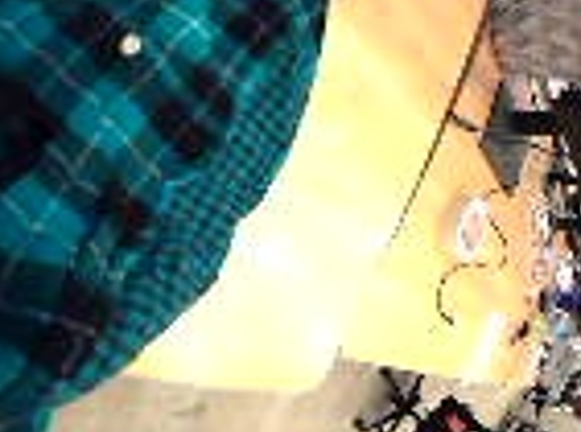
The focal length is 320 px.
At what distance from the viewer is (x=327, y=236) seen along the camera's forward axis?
0.282 metres

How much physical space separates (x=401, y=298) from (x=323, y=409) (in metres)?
1.500

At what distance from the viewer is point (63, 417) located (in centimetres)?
89.4

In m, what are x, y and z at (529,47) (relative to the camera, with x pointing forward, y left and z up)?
(0.426, -0.394, 0.303)

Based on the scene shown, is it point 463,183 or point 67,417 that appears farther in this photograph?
point 67,417

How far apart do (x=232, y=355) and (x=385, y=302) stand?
26.8cm

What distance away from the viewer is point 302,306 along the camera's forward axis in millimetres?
276

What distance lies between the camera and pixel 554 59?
1.308 ft

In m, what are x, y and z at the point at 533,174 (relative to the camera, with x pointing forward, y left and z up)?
(0.717, -0.639, 0.132)

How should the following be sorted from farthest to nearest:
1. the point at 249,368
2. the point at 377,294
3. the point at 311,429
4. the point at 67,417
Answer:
the point at 311,429 → the point at 67,417 → the point at 377,294 → the point at 249,368

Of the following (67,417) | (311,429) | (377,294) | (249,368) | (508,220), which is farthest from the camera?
(311,429)

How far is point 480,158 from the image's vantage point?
20.75 inches

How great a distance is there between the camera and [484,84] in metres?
0.488

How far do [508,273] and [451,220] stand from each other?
15.79 inches

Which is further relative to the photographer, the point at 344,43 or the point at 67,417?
the point at 67,417

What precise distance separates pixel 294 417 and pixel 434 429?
0.815m

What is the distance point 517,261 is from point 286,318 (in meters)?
0.775

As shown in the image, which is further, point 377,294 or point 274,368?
point 377,294

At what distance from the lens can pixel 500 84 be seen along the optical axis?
20.40 inches

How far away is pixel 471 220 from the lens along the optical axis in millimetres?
500

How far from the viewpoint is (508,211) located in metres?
0.646

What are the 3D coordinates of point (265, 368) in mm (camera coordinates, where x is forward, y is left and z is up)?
(264, 23, -136)

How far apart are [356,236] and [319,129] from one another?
0.105m
